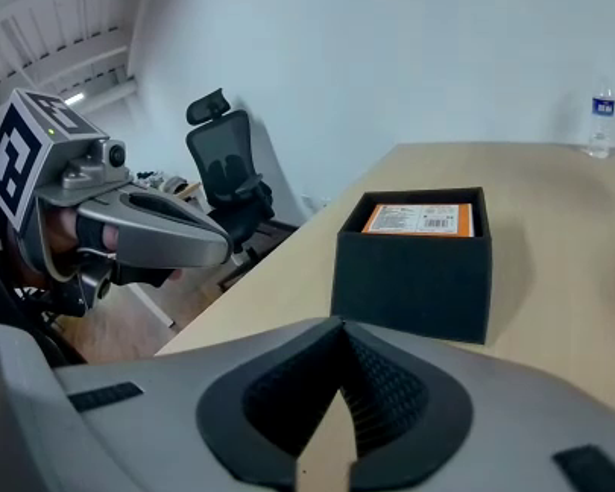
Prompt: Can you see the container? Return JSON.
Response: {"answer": true}

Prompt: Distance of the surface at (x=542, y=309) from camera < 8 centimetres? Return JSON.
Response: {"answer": false}

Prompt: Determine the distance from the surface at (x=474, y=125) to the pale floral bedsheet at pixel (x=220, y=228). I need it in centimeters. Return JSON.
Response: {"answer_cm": null}

